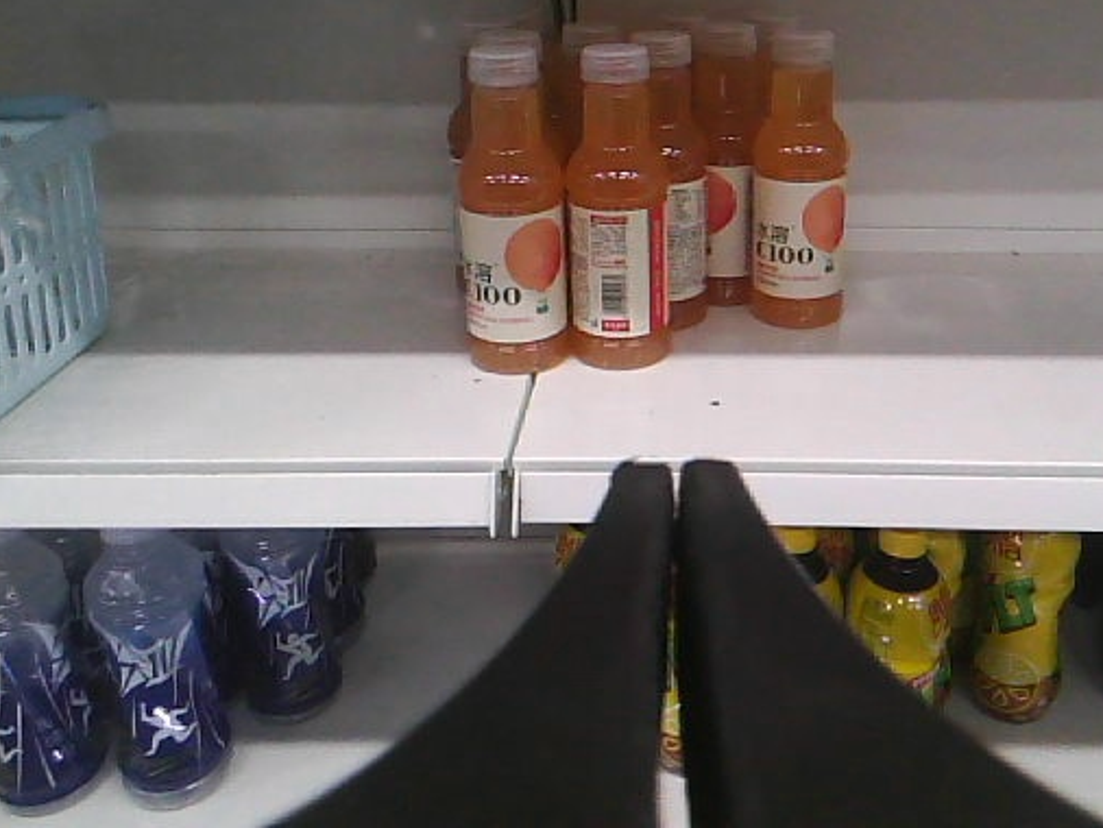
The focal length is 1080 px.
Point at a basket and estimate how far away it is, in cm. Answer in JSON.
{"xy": [42, 266], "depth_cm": 63.6}
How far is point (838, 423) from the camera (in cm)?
61.2
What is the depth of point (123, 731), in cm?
71.3
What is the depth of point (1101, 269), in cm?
83.9
